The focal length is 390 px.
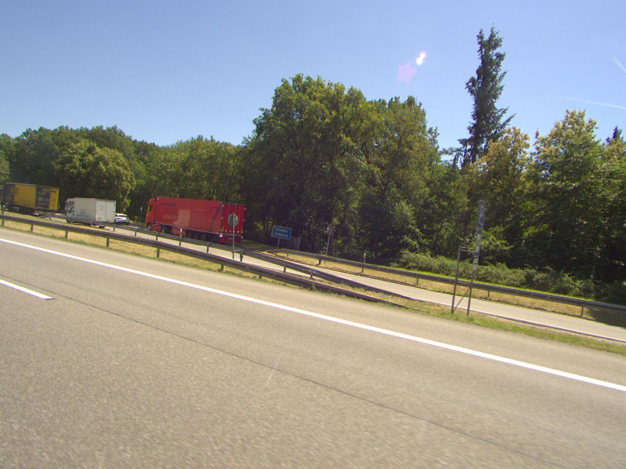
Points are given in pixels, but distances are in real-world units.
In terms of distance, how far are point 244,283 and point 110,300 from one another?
5395 mm

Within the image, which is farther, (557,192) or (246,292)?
(557,192)

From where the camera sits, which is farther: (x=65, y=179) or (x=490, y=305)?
(x=65, y=179)

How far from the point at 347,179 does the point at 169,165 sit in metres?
31.5

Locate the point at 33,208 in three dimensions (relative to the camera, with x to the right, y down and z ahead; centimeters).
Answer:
(-3541, -320, 5018)

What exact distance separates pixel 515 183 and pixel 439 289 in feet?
68.1

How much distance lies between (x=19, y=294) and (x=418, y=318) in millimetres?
8502

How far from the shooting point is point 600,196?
93.4 feet

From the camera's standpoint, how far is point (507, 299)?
730 inches

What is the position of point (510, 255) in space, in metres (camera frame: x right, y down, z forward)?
(16.52, 1.70, 31.73)

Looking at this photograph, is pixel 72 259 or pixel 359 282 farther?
pixel 359 282

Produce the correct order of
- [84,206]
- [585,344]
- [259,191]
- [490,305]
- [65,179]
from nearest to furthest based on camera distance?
[585,344], [490,305], [84,206], [259,191], [65,179]

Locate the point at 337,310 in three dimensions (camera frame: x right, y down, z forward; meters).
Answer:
(0.62, 1.81, 9.52)

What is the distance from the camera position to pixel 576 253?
2873cm

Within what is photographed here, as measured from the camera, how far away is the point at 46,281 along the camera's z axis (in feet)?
27.4

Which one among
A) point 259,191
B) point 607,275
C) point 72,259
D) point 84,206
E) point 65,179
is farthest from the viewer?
point 65,179

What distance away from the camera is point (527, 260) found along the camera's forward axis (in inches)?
1202

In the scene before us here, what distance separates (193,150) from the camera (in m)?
54.3

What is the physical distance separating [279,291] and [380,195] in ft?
103

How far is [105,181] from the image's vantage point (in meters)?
73.2

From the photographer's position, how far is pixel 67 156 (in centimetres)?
7930

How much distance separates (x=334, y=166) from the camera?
3771cm

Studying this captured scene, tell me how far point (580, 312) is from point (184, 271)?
18.6 metres
